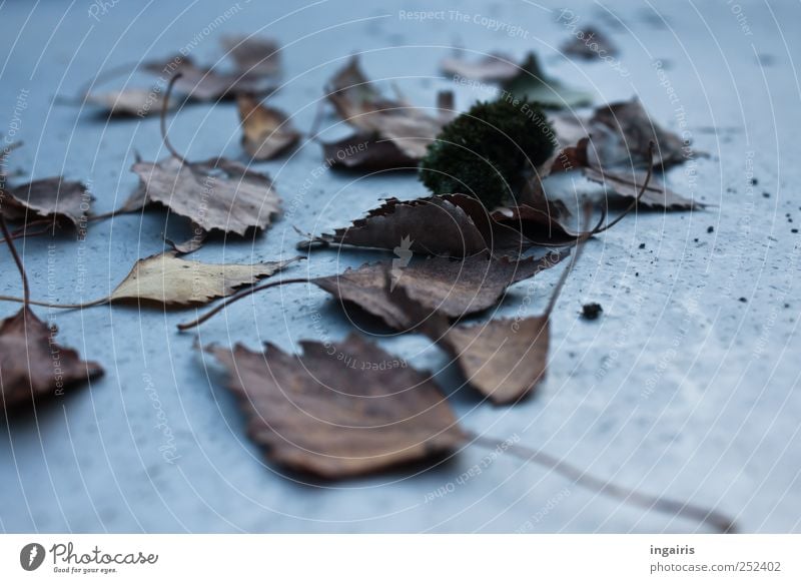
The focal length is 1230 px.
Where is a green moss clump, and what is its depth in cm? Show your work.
Pixel: (489, 150)
Edges: (424, 183), (547, 120)
Apparent size = √((547 − 424)² + (183 − 120)²) = 138 px
Real size ≈ 2.8 cm
Depth = focal length × real size / apparent size = 1230 × 2.8 / 138 = 25.0 cm
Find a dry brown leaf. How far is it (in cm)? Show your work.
Pixel: (419, 283)
Edges: (178, 326), (566, 253)
Apparent size = √((566 − 178)² + (326 − 253)²) = 395 px
Real size ≈ 6.7 cm
Depth = focal length × real size / apparent size = 1230 × 6.7 / 395 = 20.9 cm
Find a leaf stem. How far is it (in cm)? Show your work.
Pixel: (610, 487)
Edges: (468, 435), (736, 529)
Apparent size = √((736 − 468)² + (529 − 435)²) = 284 px
Real size ≈ 4.0 cm
Depth = focal length × real size / apparent size = 1230 × 4.0 / 284 = 17.3 cm
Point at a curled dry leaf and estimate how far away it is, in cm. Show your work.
Pixel: (453, 226)
Edges: (314, 238), (577, 234)
Apparent size = √((577 − 314)² + (238 − 234)²) = 263 px
Real size ≈ 4.8 cm
Depth = focal length × real size / apparent size = 1230 × 4.8 / 263 = 22.4 cm
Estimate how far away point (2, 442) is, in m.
0.183
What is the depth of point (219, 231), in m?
0.245
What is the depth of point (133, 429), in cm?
18.7
